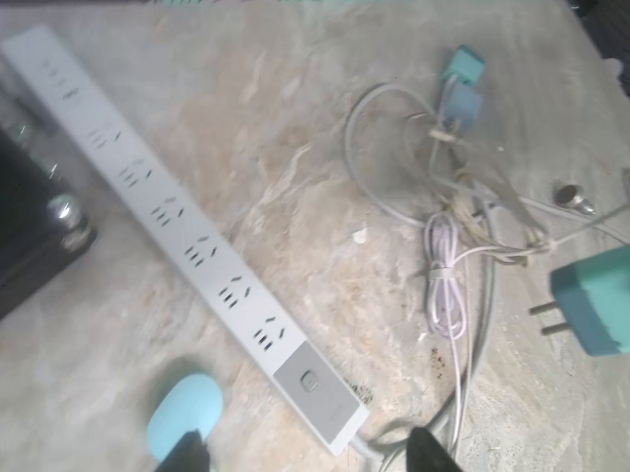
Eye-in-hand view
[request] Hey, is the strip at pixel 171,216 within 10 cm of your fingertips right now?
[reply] No
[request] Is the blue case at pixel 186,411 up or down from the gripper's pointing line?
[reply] Down
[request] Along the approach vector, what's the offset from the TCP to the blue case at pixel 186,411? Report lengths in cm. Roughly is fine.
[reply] 11 cm
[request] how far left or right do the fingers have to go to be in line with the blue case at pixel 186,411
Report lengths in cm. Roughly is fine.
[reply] Left: 9 cm
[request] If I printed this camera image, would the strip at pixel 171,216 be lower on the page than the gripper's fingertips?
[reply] No
